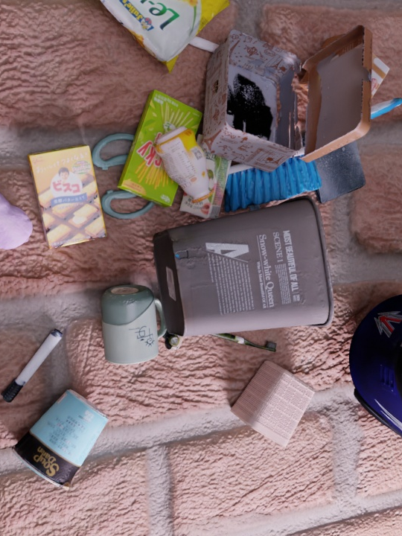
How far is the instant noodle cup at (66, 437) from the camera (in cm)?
103.7
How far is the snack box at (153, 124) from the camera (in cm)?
102.9
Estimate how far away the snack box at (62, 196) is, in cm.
100.3
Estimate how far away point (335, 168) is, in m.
1.16
